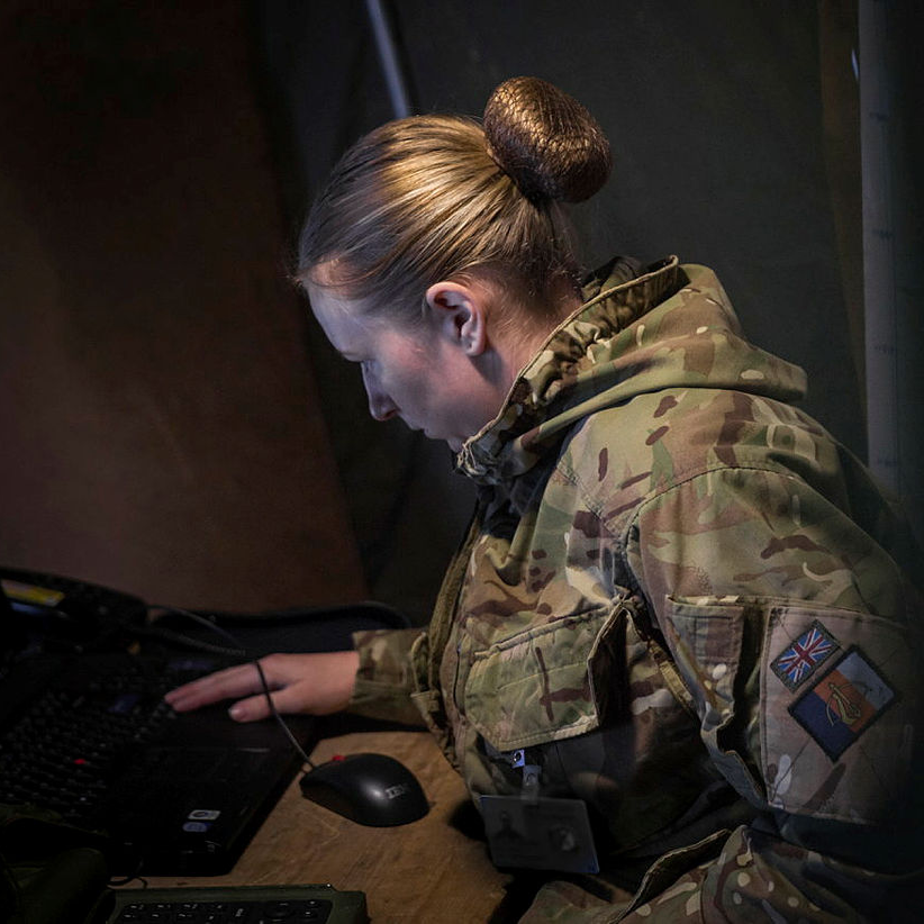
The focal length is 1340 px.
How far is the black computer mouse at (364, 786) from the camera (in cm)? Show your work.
Opposite edges: (300, 792), (425, 792)
Physical span: about 11.7 cm
Span in the image = 425 - 300 = 125 px
Distance from the camera = focal length * physical span / span in the image = 1340 * 11.7 / 125 = 125.4 cm
